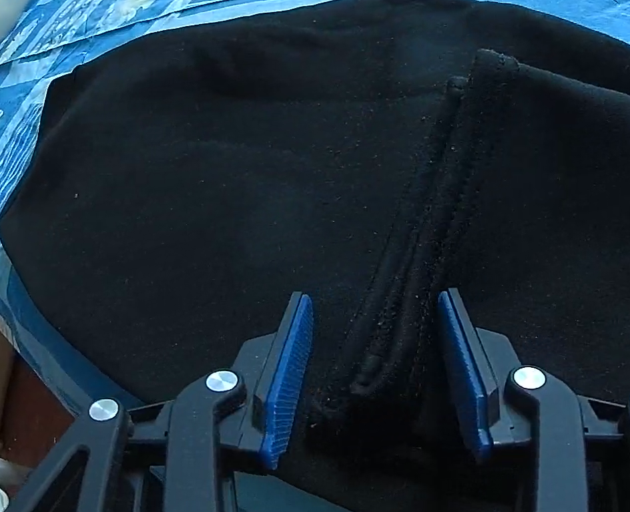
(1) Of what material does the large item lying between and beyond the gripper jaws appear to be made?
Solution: Soft woven or knitted fabric.
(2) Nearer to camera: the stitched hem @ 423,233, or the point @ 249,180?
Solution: The stitched hem
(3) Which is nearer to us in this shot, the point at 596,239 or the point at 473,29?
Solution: The point at 596,239
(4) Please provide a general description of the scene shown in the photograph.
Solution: A black fabric item, partly folded over with stitched edges visible, lies across a blue patterned covering. Two black gripper jaws with blue pads extend into view from the bottom of the image, on either side of the folded edges. A small reddish-brown area is visible at the lower left.
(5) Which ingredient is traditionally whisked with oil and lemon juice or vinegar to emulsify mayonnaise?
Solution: Egg yolk.
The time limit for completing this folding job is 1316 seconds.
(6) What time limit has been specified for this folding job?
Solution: The specified time limit is 1316 seconds.
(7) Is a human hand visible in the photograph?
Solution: No, none is visible.
